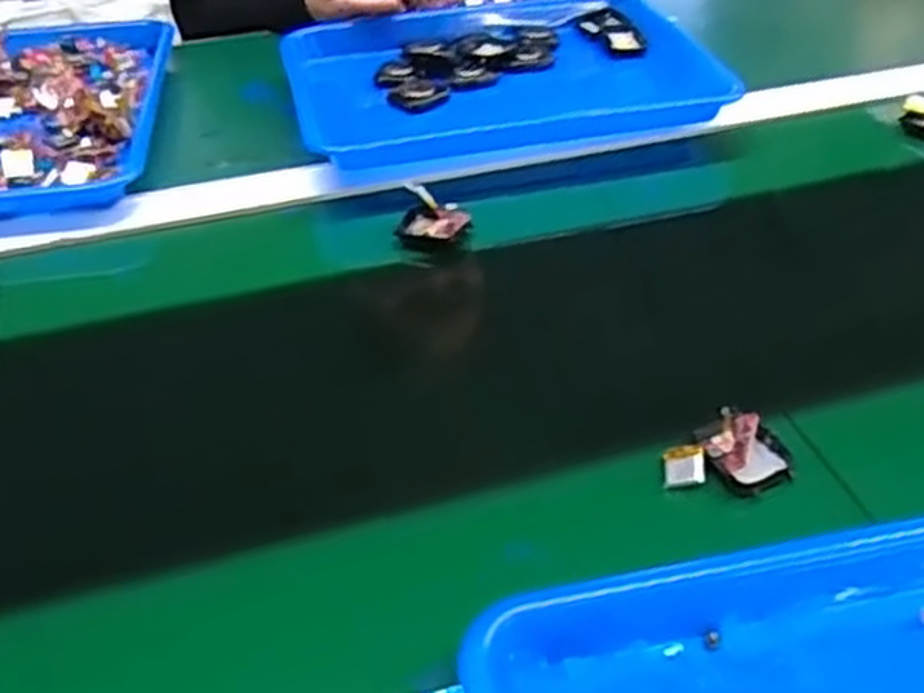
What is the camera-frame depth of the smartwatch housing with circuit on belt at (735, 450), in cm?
48.9
